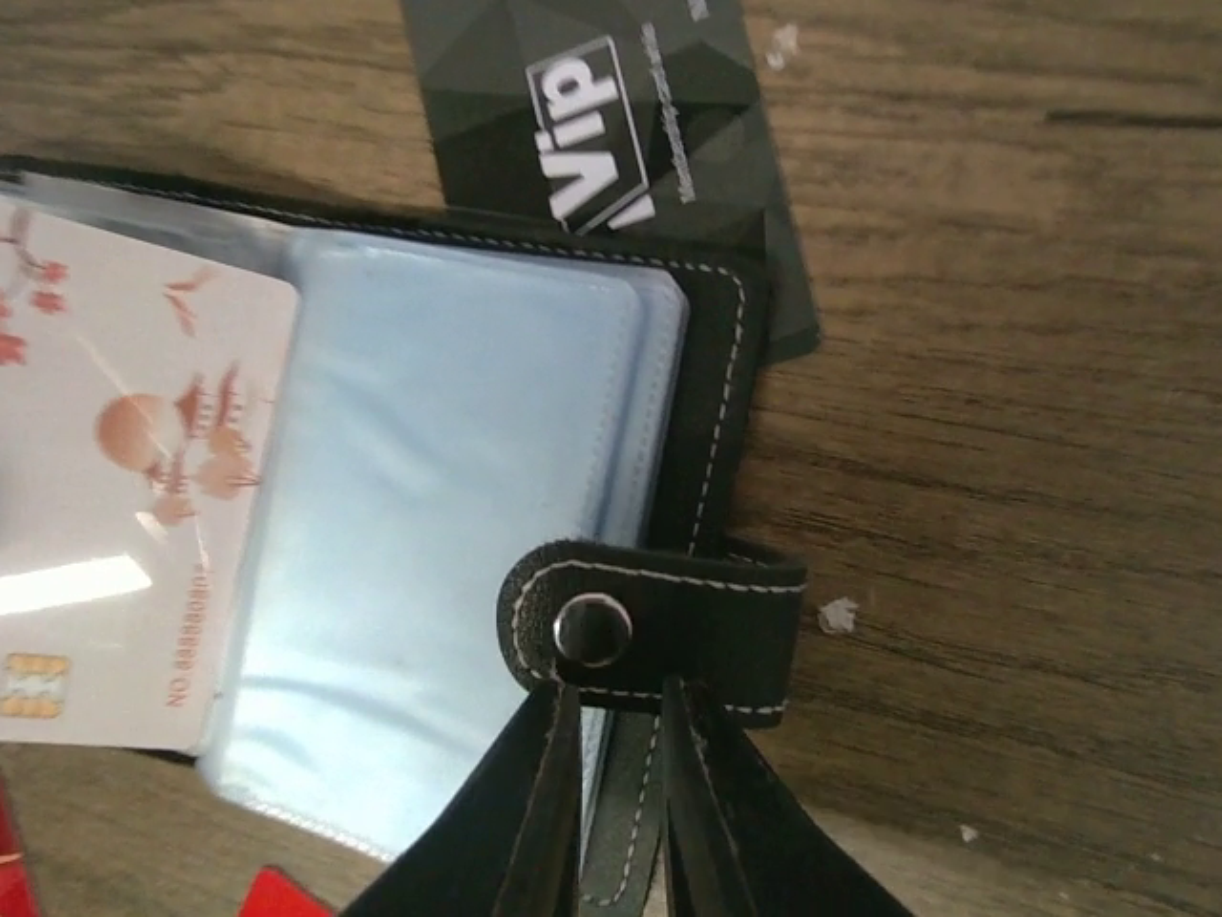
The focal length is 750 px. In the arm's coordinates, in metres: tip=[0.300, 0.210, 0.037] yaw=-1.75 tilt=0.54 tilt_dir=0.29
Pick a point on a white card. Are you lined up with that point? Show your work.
White card: at (142, 352)
Where the gripper would land: (619, 727)
Offset right in the picture ~ -0.076 m
Offset up in the picture ~ 0.051 m
Picture right, in the arm's axes = (cos(yaw), sin(yaw)) = (cos(-1.75), sin(-1.75)) = (-0.178, -0.984)
Picture up, in the arm's axes = (-sin(yaw), cos(yaw)) = (0.984, -0.178)
Move = offset right * picture right + offset up * picture up = -0.076 * (-0.178, -0.984) + 0.051 * (0.984, -0.178) = (0.064, 0.066) m
Target = tip + move = (0.300, 0.210) + (0.064, 0.066) = (0.364, 0.276) m
Distance to move = sqrt(0.064**2 + 0.066**2) = 0.092 m
Lined up (within 0.02 m)? 0.092 >= 0.02, so no
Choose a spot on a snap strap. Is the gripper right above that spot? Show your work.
Snap strap: at (600, 619)
Where the gripper would land: (619, 727)
Offset right in the picture ~ -0.002 m
Offset up in the picture ~ 0.014 m
Picture right, in the arm's axes = (cos(yaw), sin(yaw)) = (cos(-1.75), sin(-1.75)) = (-0.178, -0.984)
Picture up, in the arm's axes = (-sin(yaw), cos(yaw)) = (0.984, -0.178)
Move = offset right * picture right + offset up * picture up = -0.002 * (-0.178, -0.984) + 0.014 * (0.984, -0.178) = (0.014, -0.001) m
Target = tip + move = (0.300, 0.210) + (0.014, -0.001) = (0.314, 0.209) m
Distance to move = sqrt(0.014**2 + (-0.001)**2) = 0.014 m
Lined up (within 0.02 m)? 0.014 < 0.02, so yes
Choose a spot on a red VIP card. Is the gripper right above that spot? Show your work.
Red VIP card: at (270, 887)
Where the gripper would land: (619, 727)
Offset right in the picture ~ -0.073 m
Offset up in the picture ~ -0.044 m
Picture right, in the arm's axes = (cos(yaw), sin(yaw)) = (cos(-1.75), sin(-1.75)) = (-0.178, -0.984)
Picture up, in the arm's axes = (-sin(yaw), cos(yaw)) = (0.984, -0.178)
Move = offset right * picture right + offset up * picture up = -0.073 * (-0.178, -0.984) + (-0.044) * (0.984, -0.178) = (-0.030, 0.080) m
Target = tip + move = (0.300, 0.210) + (-0.030, 0.080) = (0.270, 0.290) m
Distance to move = sqrt((-0.030)**2 + 0.080**2) = 0.085 m
Lined up (within 0.02 m)? 0.085 >= 0.02, so no
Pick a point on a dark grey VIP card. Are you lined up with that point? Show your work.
Dark grey VIP card: at (596, 115)
Where the gripper would land: (619, 727)
Offset right in the picture ~ -0.009 m
Offset up in the picture ~ 0.090 m
Picture right, in the arm's axes = (cos(yaw), sin(yaw)) = (cos(-1.75), sin(-1.75)) = (-0.178, -0.984)
Picture up, in the arm's axes = (-sin(yaw), cos(yaw)) = (0.984, -0.178)
Move = offset right * picture right + offset up * picture up = -0.009 * (-0.178, -0.984) + 0.090 * (0.984, -0.178) = (0.090, -0.007) m
Target = tip + move = (0.300, 0.210) + (0.090, -0.007) = (0.390, 0.203) m
Distance to move = sqrt(0.090**2 + (-0.007)**2) = 0.090 m
Lined up (within 0.02 m)? 0.090 >= 0.02, so no
